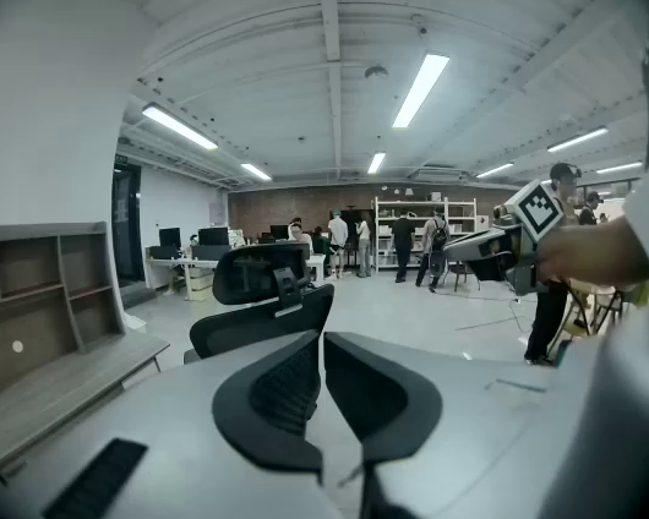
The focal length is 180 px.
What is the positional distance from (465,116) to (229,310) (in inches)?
190.50

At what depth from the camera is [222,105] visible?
181.4 cm

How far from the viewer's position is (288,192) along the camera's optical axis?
511.5 cm

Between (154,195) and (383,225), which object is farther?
(383,225)

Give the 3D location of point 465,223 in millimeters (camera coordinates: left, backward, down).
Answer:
(-4170, -4667, -977)

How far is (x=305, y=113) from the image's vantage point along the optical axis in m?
2.27

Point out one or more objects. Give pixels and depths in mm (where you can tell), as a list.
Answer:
- chair (266, 298): 565 mm
- desk (44, 383)

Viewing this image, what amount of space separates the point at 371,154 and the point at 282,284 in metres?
4.33

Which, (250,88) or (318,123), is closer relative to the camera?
(250,88)

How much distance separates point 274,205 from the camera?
519.1cm

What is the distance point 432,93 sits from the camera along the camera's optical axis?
166.2cm

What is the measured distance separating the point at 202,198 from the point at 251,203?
4.959 feet

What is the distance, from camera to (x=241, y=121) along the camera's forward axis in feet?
7.56

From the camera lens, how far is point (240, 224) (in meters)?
5.37

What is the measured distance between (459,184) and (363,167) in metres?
3.06

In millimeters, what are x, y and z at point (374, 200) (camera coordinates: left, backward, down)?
(-1408, -4947, -1652)

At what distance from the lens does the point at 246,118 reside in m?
2.22

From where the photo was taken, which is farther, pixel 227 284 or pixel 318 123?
pixel 318 123
